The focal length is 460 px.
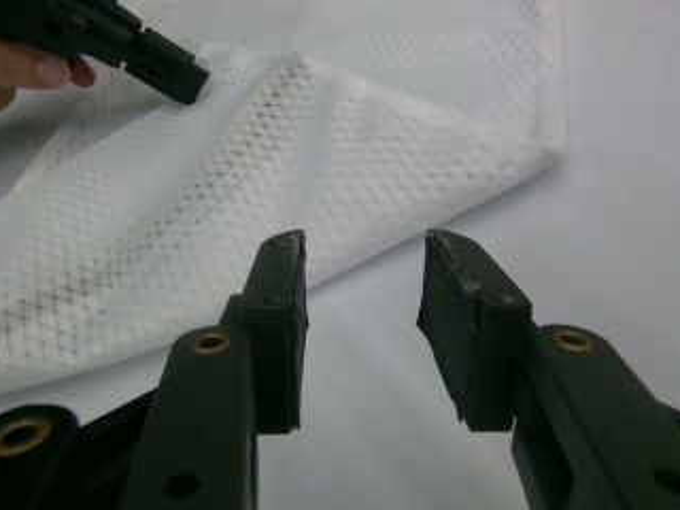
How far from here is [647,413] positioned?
5.9 centimetres

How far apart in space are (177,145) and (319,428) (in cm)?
17.9

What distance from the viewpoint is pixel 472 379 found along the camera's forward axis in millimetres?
81

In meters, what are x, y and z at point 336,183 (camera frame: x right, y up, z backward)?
(-0.002, 0.033, -0.211)

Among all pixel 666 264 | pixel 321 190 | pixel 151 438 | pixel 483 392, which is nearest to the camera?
pixel 151 438

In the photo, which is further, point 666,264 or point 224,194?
point 224,194

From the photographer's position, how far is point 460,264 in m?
0.091

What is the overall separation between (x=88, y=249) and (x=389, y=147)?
0.154 metres

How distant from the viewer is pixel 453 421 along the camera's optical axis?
149mm

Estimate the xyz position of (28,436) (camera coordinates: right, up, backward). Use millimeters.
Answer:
(-42, -24, -61)

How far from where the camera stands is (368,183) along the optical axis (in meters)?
0.206

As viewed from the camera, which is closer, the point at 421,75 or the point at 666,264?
the point at 666,264

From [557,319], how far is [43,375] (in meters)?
0.202

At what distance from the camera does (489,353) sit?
0.260 ft

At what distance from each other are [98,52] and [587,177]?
0.795 ft

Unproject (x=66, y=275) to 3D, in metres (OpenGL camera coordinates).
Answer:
(-0.129, -0.010, -0.216)

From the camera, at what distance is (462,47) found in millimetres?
248

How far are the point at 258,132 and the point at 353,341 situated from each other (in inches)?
5.05

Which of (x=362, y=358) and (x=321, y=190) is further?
(x=321, y=190)

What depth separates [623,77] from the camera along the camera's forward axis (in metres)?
0.214

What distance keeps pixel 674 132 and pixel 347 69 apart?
16.1 centimetres

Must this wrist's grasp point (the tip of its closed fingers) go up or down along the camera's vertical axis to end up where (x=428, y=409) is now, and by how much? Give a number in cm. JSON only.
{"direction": "down", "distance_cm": 4.3}

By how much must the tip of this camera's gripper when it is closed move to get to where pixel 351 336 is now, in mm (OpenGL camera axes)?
(-4, -22, -61)

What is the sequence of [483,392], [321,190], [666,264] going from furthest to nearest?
[321,190] → [666,264] → [483,392]

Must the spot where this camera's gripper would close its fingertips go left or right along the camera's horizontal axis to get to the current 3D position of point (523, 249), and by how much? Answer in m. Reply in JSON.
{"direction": "right", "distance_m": 0.062}

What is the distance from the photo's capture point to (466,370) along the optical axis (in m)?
0.083

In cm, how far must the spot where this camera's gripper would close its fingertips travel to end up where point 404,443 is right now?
6.5
